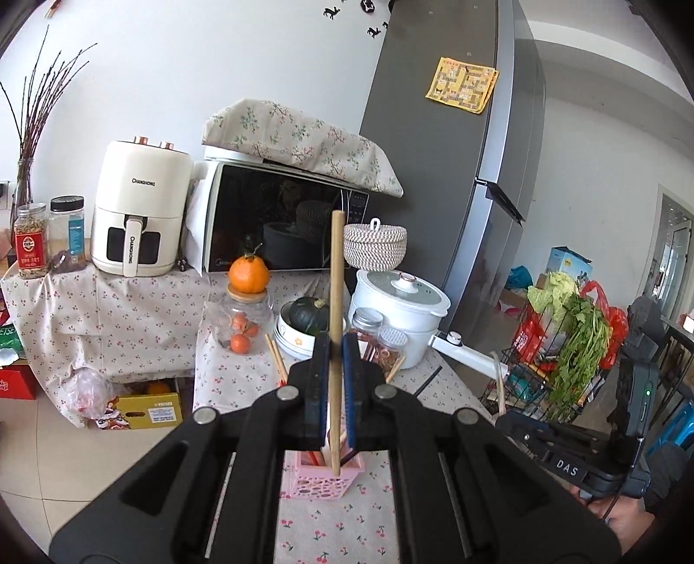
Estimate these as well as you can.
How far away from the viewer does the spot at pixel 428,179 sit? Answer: About 80.7 cm from the camera.
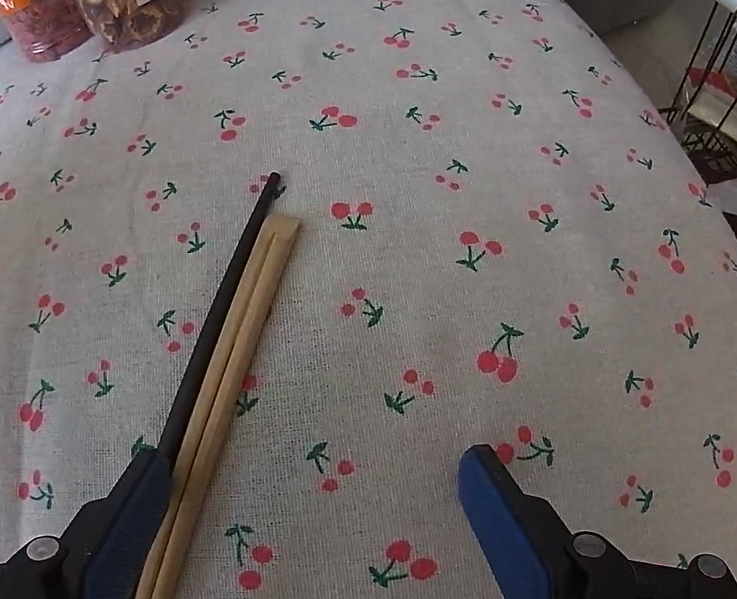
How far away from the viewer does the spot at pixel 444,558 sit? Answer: About 10.8 cm from the camera.
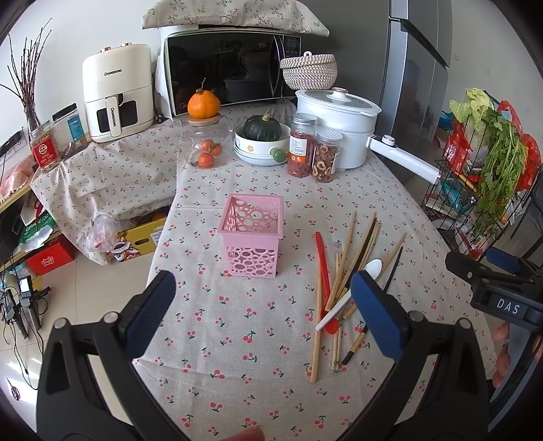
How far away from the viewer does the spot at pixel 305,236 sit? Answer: About 36.4 cm from the camera.
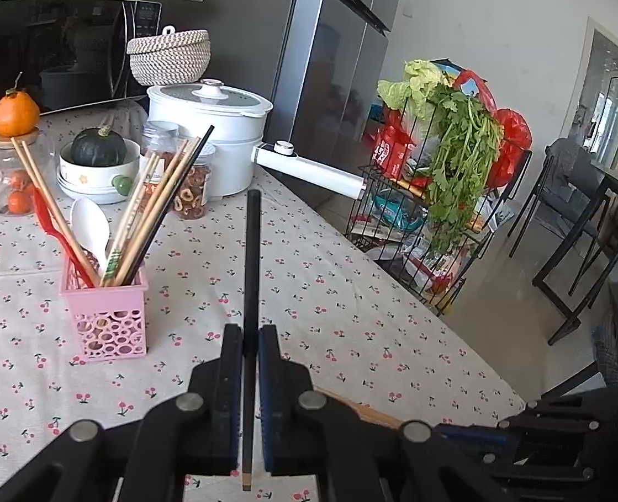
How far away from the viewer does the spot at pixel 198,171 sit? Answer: About 49.1 cm from the camera.
